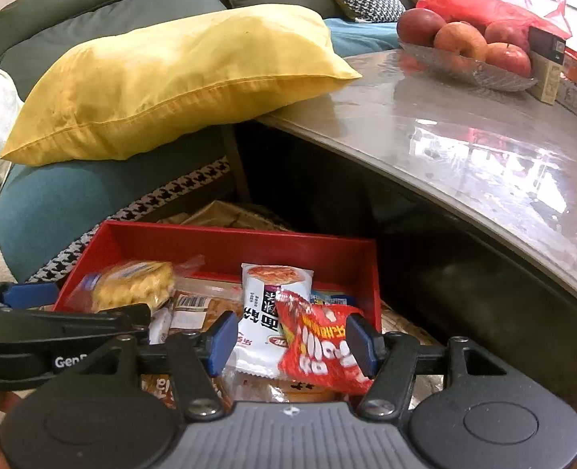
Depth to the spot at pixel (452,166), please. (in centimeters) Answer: 18.1 cm from the camera.
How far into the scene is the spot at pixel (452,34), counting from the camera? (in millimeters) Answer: Depth: 288 mm.
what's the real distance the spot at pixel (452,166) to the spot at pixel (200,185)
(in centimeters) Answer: Somewhere around 29.9 cm.
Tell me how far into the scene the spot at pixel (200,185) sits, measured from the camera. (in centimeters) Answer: Looks like 37.4 cm.
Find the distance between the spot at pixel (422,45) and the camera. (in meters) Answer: 0.346 m, roughly.
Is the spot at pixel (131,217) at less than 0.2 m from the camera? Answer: No
